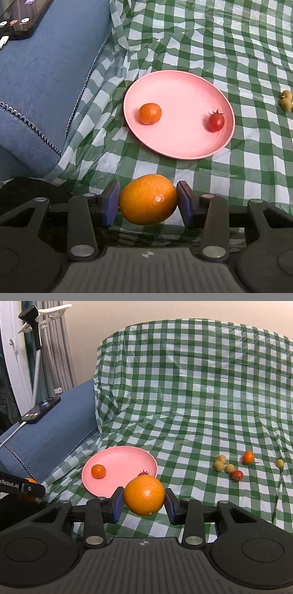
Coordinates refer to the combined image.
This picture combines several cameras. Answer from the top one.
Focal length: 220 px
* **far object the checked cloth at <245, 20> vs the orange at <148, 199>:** checked cloth
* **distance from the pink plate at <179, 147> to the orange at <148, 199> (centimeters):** 25
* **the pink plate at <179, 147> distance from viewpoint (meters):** 0.36
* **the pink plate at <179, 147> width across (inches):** 8
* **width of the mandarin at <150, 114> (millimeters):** 39
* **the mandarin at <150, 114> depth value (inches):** 14
